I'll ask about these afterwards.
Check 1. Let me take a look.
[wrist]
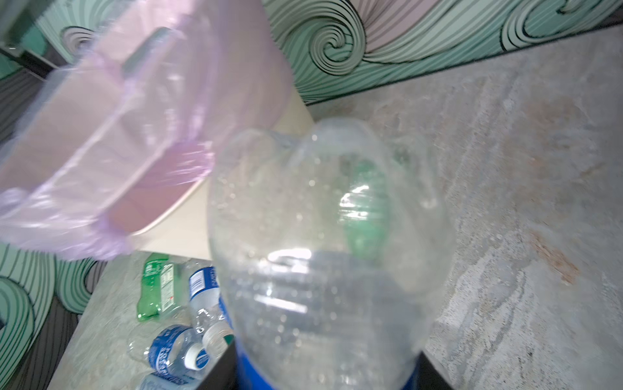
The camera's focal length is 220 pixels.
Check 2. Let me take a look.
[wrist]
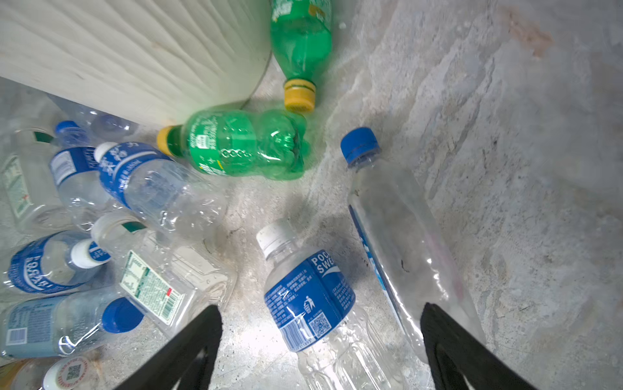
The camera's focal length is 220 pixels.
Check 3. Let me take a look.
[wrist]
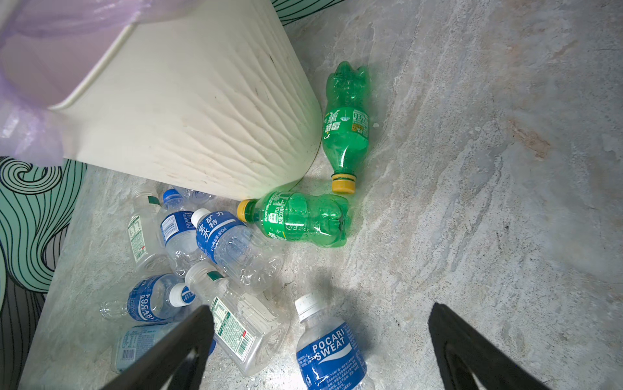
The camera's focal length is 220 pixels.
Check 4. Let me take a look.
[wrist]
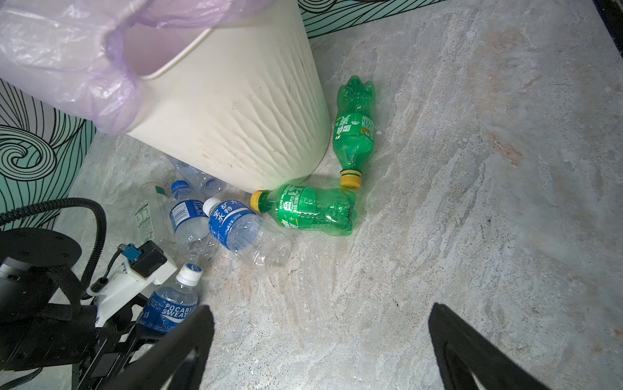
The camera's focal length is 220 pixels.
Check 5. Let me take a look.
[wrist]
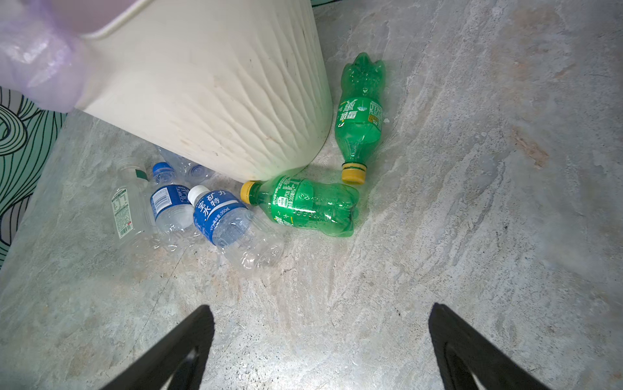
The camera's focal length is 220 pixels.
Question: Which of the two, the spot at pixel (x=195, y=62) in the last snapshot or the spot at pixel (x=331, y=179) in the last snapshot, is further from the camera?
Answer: The spot at pixel (x=331, y=179) in the last snapshot.

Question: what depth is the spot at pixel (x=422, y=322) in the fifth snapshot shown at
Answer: Approximately 24.3 centimetres.

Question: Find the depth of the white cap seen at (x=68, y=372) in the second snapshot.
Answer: Approximately 23.8 centimetres.

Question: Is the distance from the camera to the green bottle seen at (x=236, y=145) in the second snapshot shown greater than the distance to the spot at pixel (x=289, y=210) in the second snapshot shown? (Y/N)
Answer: N.

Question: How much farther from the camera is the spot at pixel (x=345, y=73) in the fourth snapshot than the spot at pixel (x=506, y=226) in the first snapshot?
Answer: 15.7 centimetres.

